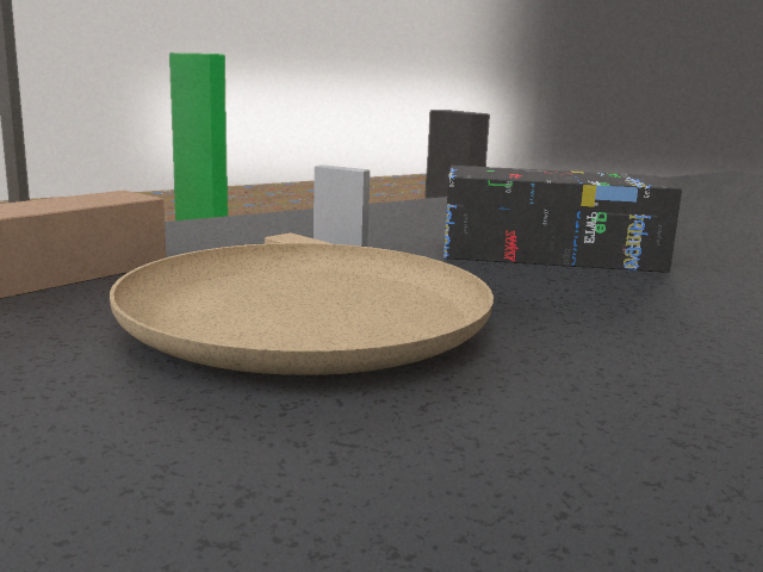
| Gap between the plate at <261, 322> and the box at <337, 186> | 53mm |
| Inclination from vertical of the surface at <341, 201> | 0° |
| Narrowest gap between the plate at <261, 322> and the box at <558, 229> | 78mm |
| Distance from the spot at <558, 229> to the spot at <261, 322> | 256mm |
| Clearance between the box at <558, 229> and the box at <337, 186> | 58mm |
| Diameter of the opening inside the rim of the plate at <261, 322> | 200mm |
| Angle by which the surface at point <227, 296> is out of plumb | 90° |
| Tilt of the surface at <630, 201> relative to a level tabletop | 90° |
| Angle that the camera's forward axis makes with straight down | 74° |
